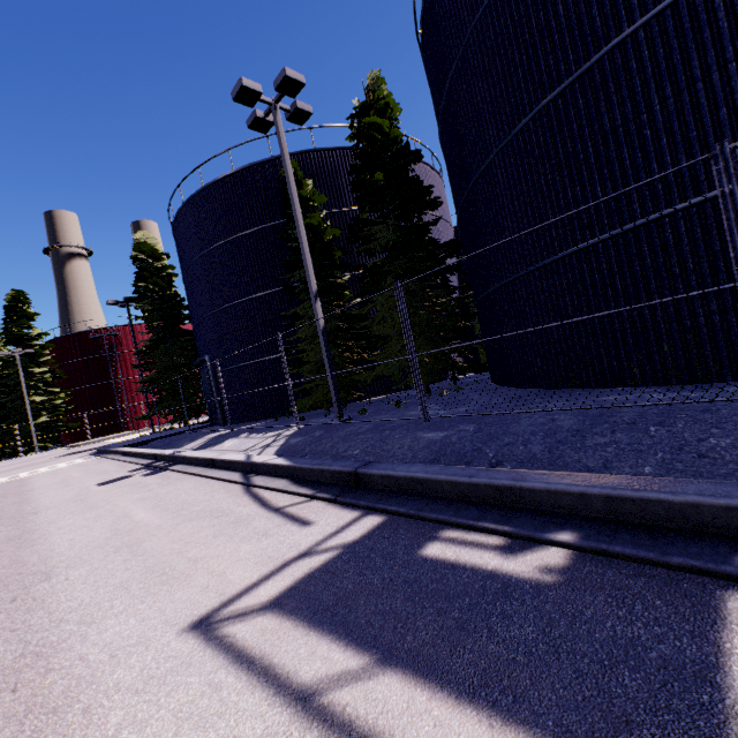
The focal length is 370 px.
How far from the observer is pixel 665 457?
13.3 feet

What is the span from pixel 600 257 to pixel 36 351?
4905cm

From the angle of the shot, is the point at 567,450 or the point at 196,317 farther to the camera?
the point at 196,317

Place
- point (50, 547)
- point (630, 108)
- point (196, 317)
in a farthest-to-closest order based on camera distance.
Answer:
1. point (196, 317)
2. point (630, 108)
3. point (50, 547)

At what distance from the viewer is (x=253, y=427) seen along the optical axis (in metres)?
15.7

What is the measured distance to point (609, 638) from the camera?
1.79 m

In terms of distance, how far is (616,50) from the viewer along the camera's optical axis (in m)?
6.40

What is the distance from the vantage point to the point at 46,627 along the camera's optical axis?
2.99m

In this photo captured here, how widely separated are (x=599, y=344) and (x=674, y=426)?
343 centimetres

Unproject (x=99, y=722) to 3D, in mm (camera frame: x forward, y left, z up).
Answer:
(1928, 1407, -1846)

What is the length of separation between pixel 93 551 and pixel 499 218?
10.5 metres

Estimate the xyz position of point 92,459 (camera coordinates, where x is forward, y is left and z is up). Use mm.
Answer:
(17719, 13261, -4347)

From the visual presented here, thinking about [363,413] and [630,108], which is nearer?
[630,108]

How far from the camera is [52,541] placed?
213 inches

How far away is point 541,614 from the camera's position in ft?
6.68

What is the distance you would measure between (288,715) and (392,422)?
737 centimetres

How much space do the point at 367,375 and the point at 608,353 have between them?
8.45 metres

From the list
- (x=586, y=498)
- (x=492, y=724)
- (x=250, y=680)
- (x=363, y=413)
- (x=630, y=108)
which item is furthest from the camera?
(x=363, y=413)

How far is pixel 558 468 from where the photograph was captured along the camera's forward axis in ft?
14.3

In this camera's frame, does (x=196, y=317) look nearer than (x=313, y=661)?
No

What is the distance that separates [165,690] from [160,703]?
93 millimetres

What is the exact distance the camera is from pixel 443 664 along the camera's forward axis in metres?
1.84

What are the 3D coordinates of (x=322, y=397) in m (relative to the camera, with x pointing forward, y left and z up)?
(15.21, 1.93, -1.16)
